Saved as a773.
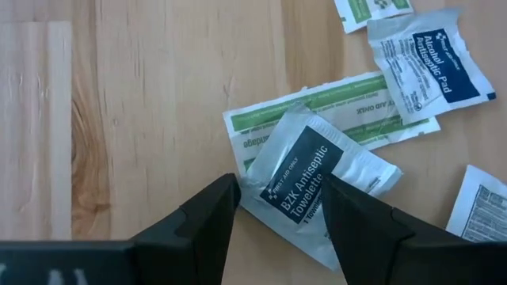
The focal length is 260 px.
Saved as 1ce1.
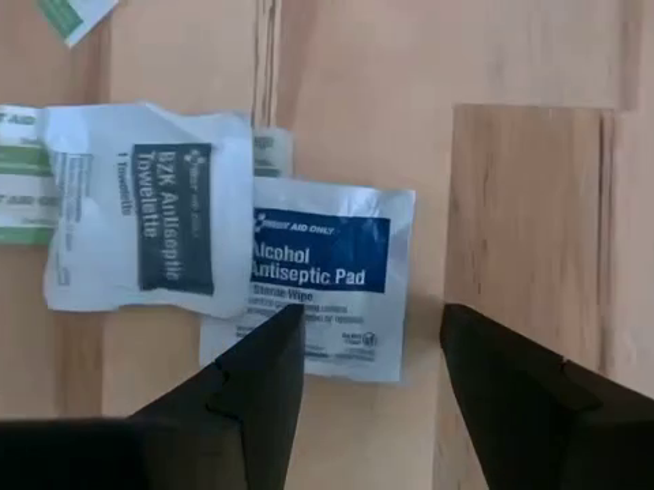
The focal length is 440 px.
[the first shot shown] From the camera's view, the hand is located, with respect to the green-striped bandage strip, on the left.
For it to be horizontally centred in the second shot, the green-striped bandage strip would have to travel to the right.
